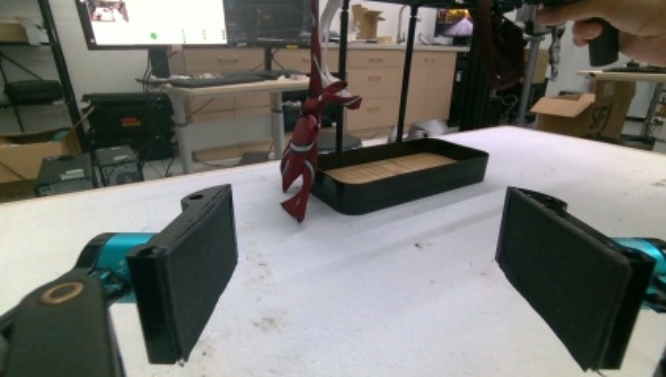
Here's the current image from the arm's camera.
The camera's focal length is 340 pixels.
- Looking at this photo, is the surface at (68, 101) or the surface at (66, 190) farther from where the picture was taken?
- The surface at (68, 101)
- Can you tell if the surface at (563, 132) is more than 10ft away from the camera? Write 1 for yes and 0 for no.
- 0
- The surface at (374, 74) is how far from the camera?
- ~10.3ft
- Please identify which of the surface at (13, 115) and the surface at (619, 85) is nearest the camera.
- The surface at (619, 85)
